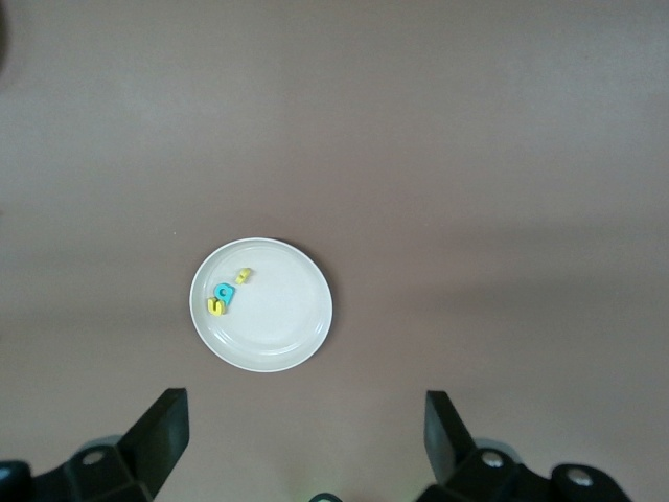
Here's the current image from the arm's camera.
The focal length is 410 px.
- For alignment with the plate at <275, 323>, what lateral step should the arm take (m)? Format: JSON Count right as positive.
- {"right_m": -0.075}
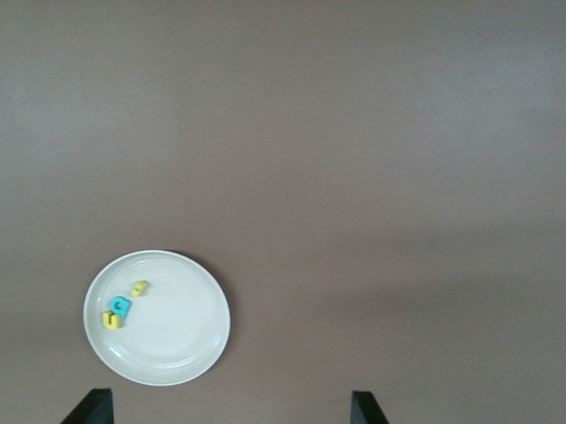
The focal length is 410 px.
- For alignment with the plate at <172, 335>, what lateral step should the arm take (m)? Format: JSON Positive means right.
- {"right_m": -0.115}
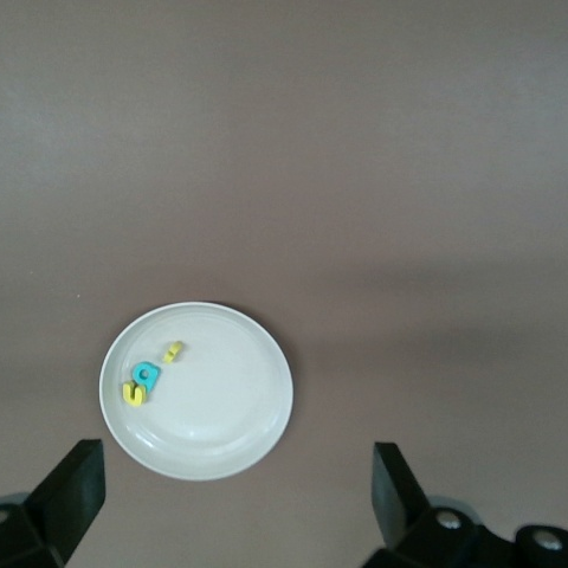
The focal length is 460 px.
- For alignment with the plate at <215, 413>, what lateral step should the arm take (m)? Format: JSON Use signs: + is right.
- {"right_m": -0.048}
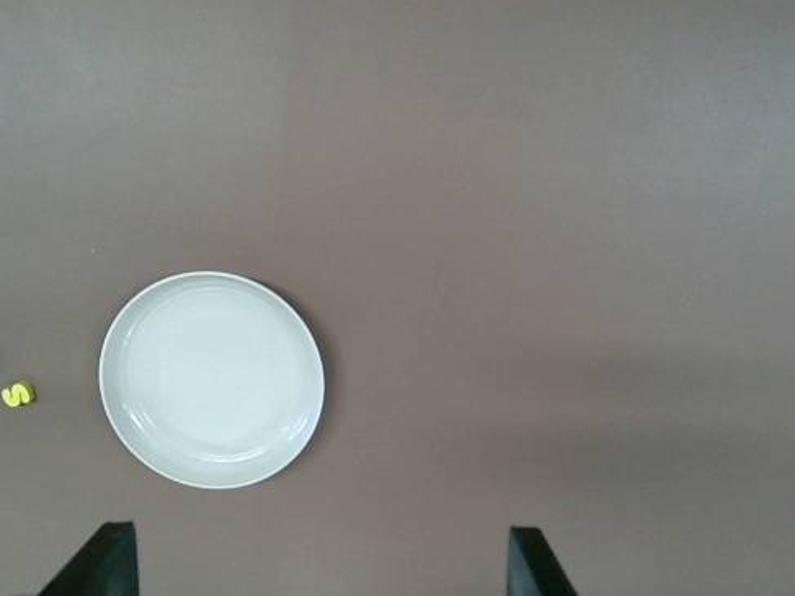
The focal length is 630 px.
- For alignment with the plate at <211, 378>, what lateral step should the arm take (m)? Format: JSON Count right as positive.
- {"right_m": -0.130}
